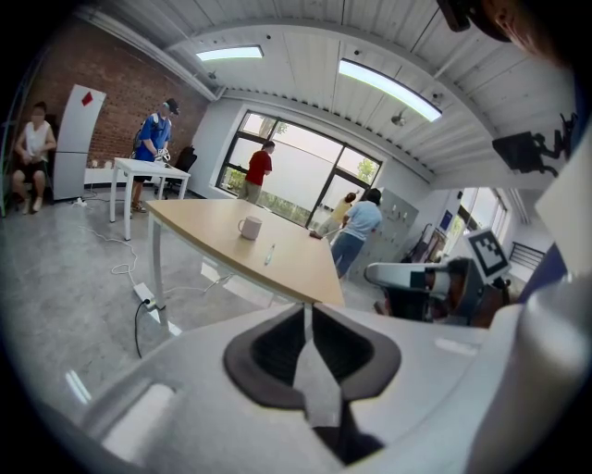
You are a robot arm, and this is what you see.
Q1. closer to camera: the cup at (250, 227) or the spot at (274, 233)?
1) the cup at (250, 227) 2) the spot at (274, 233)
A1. 1)

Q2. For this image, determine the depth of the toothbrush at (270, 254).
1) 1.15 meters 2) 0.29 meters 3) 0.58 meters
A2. 3)

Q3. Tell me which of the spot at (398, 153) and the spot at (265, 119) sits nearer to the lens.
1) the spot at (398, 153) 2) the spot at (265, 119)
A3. 1)

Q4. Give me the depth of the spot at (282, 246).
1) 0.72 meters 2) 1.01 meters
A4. 1)

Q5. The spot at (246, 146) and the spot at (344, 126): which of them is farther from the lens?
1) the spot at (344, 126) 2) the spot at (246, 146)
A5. 2)

